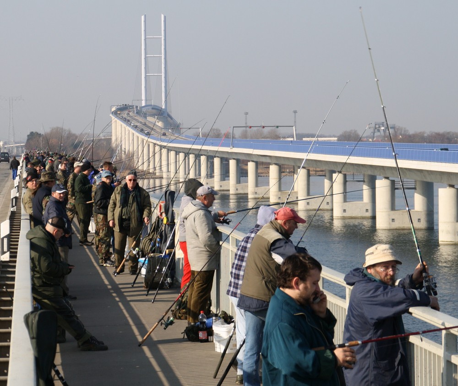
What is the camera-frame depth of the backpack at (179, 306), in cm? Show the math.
Edge pixels: (186, 289), (185, 319)
Physical span parallel to the image plane ≈ 32.0 cm
Span in the image = sqrt((186 - 185)^2 + (319 - 289)^2) = 30 px
Focal length ≈ 1230 px
Depth = focal length * physical span / span in the image = 1230 * 32.0 / 30 = 1312.0 cm
